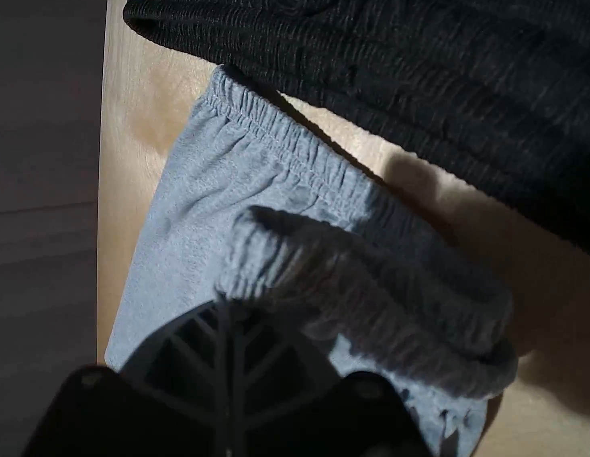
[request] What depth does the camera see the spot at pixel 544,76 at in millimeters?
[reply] 82mm
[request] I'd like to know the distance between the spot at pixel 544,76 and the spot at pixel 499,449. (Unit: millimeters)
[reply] 120mm
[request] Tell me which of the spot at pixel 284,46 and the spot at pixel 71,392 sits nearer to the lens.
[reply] The spot at pixel 71,392
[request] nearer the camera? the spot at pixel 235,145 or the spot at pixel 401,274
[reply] The spot at pixel 401,274
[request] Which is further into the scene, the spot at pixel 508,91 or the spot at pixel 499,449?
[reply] The spot at pixel 499,449
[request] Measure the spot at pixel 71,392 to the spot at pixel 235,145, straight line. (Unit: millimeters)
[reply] 145mm
